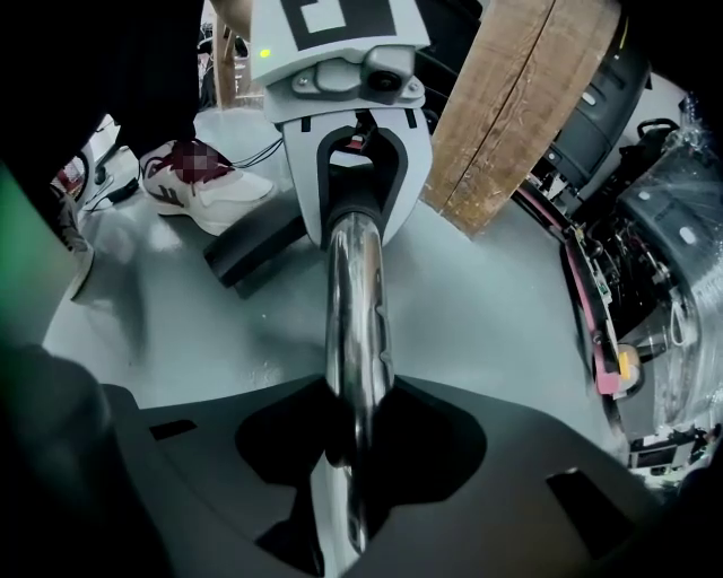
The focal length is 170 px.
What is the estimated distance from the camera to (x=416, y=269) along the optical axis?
209mm

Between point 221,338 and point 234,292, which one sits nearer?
point 221,338

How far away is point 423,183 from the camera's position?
11.4 centimetres

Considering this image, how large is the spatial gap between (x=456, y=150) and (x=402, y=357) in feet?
0.972

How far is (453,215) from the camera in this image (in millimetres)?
262

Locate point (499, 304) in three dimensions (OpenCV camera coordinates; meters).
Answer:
(0.203, 0.019, 0.214)

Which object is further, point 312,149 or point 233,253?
point 233,253

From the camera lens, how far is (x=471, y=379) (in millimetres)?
155

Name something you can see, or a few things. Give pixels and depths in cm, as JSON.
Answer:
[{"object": "chrome tube", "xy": [353, 317], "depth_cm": 9.8}, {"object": "black floor nozzle", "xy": [254, 254], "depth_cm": 12.3}]

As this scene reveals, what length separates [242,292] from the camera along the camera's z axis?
15.2 centimetres

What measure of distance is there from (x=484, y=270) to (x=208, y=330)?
1.202ft

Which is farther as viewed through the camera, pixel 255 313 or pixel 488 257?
pixel 488 257

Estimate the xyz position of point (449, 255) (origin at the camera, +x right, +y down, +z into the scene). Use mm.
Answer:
(127, -54, 235)

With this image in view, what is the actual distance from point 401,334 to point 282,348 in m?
0.112

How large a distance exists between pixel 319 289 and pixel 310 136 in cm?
13.2

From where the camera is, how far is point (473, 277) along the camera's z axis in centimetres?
22.6

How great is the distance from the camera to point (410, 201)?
0.122m

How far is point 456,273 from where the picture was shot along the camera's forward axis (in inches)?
8.70
